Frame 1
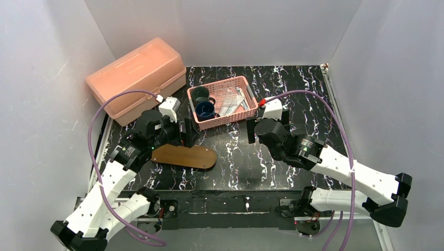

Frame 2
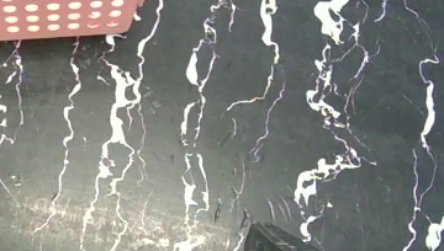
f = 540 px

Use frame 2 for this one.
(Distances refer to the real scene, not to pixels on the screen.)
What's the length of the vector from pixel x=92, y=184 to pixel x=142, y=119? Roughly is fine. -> 0.07 m
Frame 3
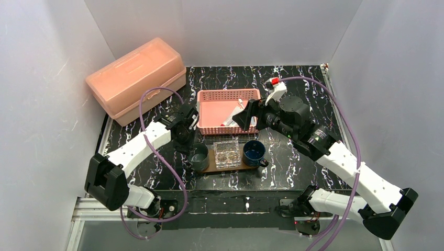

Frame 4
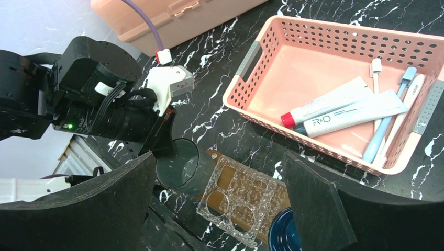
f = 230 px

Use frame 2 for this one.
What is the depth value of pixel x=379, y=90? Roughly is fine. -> 0.48 m
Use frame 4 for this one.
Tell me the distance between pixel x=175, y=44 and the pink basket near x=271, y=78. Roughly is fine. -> 0.32 m
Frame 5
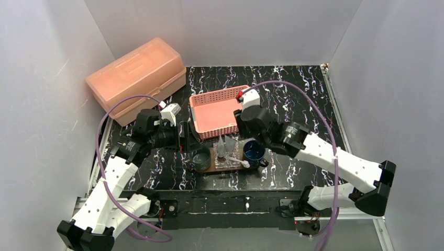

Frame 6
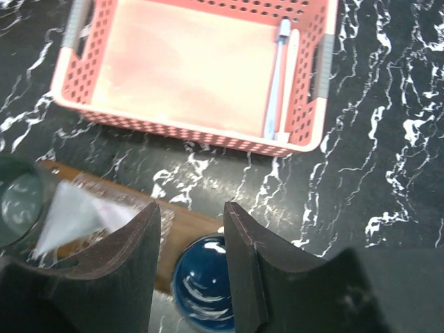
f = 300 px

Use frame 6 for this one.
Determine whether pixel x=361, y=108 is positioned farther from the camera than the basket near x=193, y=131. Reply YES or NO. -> YES
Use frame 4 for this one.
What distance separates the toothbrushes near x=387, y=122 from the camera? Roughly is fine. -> 0.36 m
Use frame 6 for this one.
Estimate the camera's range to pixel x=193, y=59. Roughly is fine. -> 0.42 m
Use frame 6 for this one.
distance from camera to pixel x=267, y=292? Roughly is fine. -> 0.06 m
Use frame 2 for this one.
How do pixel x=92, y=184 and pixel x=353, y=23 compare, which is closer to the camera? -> pixel x=92, y=184
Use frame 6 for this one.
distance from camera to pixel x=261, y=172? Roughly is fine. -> 0.41 m
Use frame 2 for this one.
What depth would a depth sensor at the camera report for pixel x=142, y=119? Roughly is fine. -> 0.41 m
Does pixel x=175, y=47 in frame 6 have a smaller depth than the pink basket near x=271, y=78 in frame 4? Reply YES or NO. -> YES
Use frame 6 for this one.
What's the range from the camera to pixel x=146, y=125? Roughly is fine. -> 0.35 m
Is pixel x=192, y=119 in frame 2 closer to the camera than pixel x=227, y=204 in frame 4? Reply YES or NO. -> NO
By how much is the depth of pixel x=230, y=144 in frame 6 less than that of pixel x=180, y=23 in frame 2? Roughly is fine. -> 0.06 m
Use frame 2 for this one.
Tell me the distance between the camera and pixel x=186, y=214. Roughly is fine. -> 0.39 m
